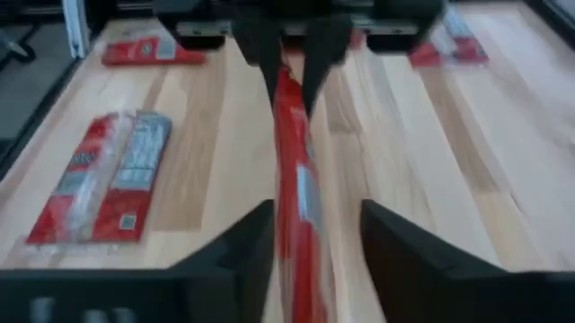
estimated depth of the spot at (20, 187): 0.312 m.
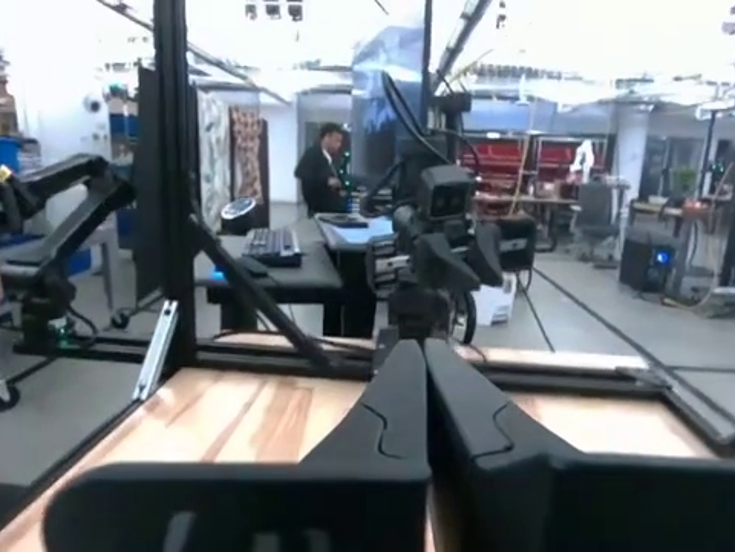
estimated depth of the spot at (57, 439): 1.977 m.
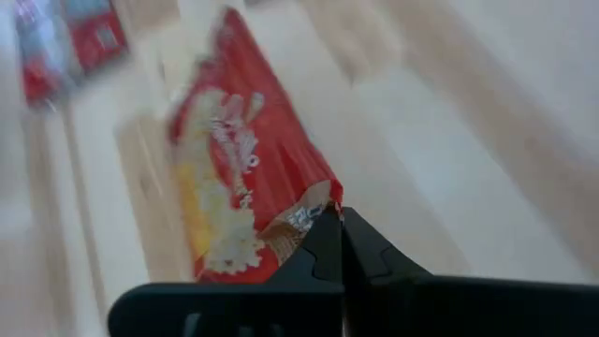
estimated depth of the spot at (280, 33): 0.227 m.
